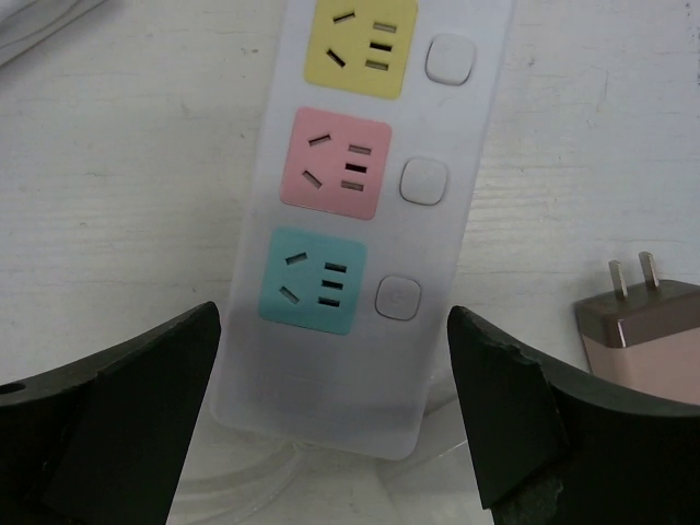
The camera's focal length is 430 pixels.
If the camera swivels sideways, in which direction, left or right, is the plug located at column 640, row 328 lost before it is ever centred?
left
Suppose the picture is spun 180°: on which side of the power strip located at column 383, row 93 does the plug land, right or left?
left
